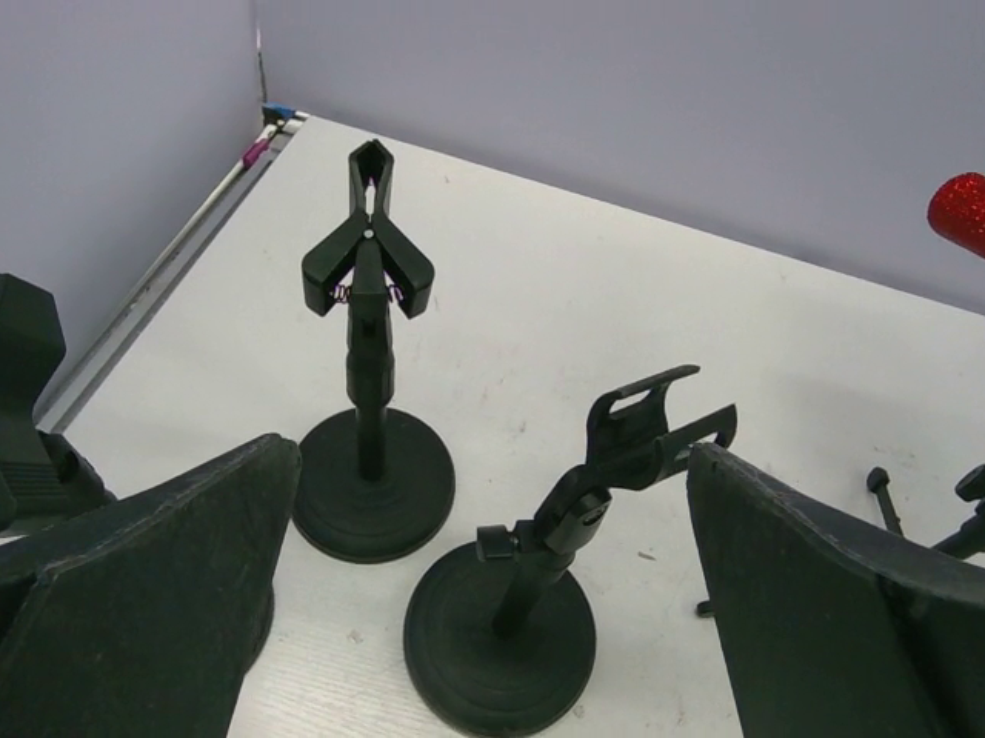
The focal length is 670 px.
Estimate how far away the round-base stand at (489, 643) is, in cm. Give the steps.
True span: about 11.2 cm
Opposite edges: (404, 619), (589, 673)
Span in pixels = sqrt((589 - 404)^2 + (673 - 619)^2) = 193 px
Depth = focal length * true span / span in pixels = 670 * 11.2 / 193 = 38.9 cm
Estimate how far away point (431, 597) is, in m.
0.393
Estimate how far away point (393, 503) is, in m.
0.424
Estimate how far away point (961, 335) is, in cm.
63.1
